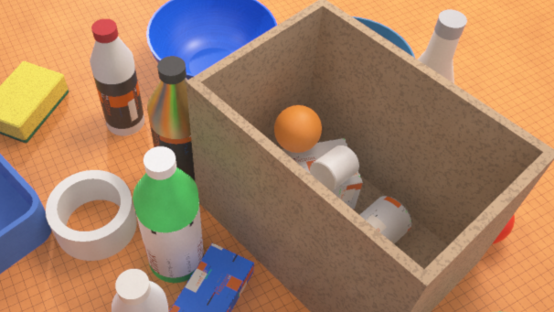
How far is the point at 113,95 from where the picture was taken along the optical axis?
75.5 centimetres

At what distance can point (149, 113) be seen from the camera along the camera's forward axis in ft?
2.16

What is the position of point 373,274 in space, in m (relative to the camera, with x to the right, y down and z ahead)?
(0.085, 0.104, 0.519)

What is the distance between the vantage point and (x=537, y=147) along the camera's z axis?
1.838ft

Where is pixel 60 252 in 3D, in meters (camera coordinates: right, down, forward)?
(-0.266, 0.119, 0.702)

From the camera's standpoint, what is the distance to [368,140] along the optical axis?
2.437 feet

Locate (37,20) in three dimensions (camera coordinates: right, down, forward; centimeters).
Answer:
(-39.7, -22.4, 95.7)

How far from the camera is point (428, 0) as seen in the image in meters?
1.04

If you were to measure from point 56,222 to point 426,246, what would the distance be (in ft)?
1.48

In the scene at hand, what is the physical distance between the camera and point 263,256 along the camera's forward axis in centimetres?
69.2

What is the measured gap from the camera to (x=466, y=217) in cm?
68.6

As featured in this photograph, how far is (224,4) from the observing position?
0.93 metres

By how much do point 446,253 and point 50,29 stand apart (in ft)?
2.44

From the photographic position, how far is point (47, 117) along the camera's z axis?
0.83 metres

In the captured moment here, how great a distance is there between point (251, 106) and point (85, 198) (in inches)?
9.81
